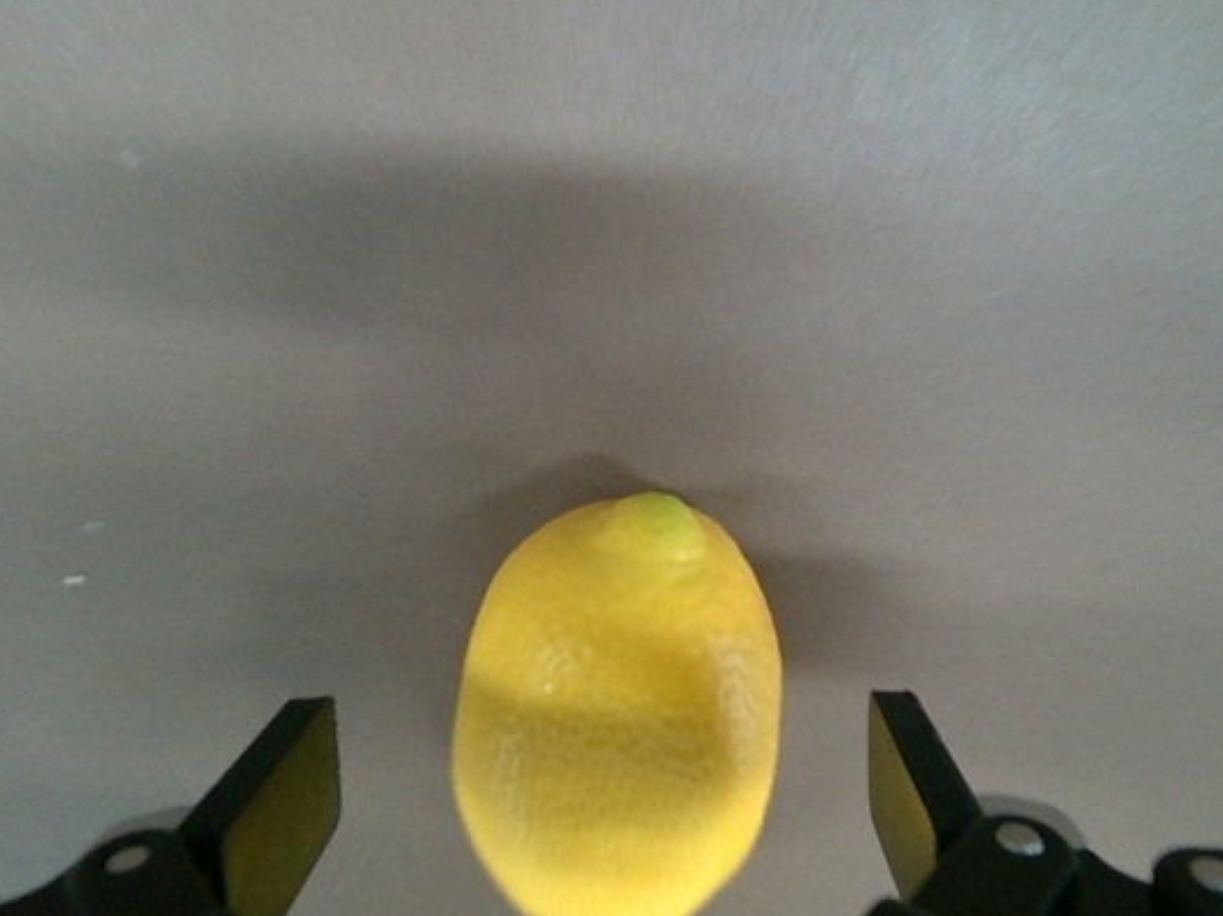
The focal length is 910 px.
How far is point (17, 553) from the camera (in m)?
0.211
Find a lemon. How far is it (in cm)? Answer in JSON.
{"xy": [618, 716], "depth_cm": 15.2}
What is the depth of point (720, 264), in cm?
18.6
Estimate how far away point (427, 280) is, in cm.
19.0
